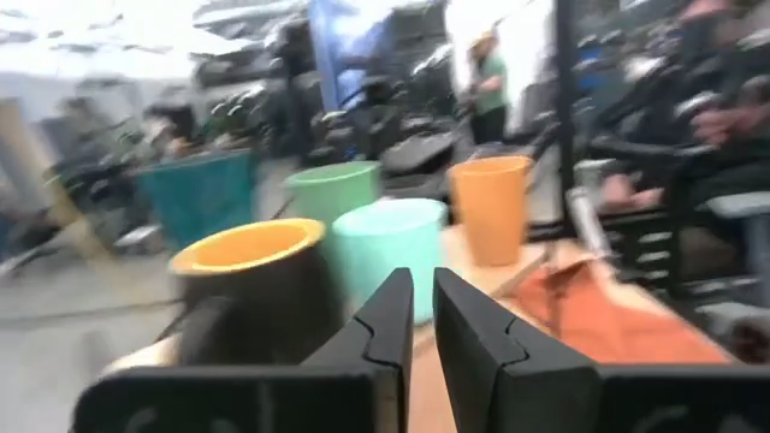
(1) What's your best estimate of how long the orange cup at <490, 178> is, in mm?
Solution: roughly 122 mm
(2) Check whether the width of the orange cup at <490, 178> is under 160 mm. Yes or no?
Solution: yes
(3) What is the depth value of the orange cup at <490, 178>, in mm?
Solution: roughly 379 mm
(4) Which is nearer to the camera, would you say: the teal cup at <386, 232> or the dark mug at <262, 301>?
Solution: the dark mug
